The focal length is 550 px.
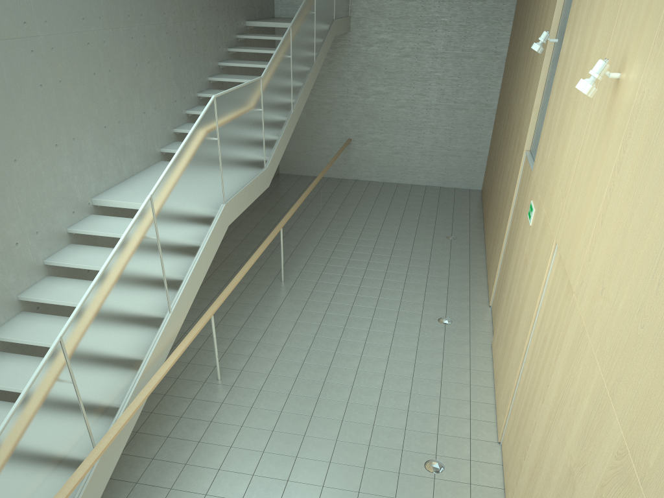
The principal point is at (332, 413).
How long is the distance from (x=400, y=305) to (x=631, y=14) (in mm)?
4774

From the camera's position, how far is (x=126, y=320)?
4.27 meters

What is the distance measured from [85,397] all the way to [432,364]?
3991 mm

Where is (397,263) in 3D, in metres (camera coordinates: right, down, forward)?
(1.07, -2.44, 8.92)

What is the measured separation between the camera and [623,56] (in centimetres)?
310

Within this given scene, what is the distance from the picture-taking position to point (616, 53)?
10.7 ft

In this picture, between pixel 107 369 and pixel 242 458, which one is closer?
pixel 107 369

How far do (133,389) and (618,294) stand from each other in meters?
3.55

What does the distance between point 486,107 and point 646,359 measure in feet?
36.8

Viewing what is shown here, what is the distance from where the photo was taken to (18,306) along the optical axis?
17.2 ft

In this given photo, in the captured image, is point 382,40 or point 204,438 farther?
point 382,40

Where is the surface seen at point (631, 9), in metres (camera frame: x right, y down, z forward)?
(1.67, -2.26, 3.08)

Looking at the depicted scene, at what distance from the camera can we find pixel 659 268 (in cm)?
220

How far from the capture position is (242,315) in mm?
7377

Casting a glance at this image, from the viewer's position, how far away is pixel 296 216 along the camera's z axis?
10.6m

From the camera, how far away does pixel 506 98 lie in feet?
31.8

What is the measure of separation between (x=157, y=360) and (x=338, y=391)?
201cm

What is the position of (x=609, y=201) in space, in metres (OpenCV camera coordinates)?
(1.50, -1.15, 2.98)

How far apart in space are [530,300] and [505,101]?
22.4ft

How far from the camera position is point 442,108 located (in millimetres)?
11570

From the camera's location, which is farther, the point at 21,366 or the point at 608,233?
the point at 21,366

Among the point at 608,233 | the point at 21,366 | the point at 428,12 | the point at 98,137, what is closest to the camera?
the point at 608,233

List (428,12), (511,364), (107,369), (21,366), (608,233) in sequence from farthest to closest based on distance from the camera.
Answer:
(428,12) → (511,364) → (21,366) → (107,369) → (608,233)
